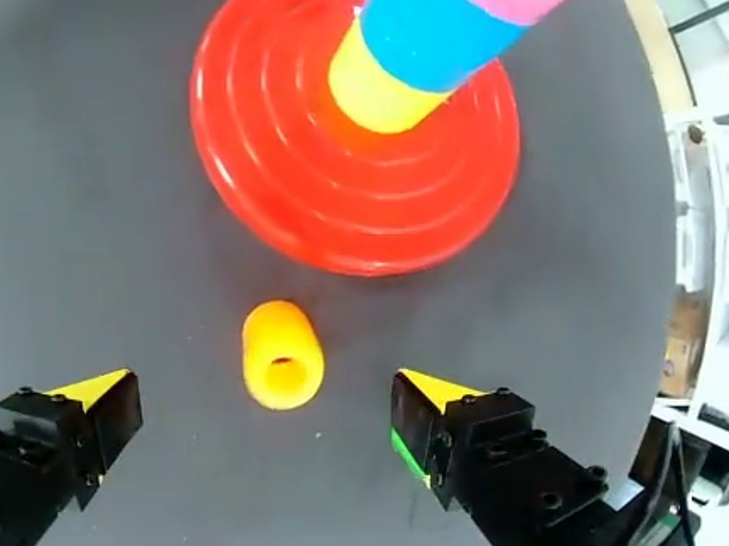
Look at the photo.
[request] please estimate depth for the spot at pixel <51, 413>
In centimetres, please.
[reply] 4.8
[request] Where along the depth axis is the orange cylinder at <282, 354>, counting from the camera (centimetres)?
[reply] 11.5
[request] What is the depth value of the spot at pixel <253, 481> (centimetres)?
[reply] 17.4
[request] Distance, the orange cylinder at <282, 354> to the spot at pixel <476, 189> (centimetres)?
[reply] 11.7
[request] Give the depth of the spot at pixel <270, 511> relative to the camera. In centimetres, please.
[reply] 17.9
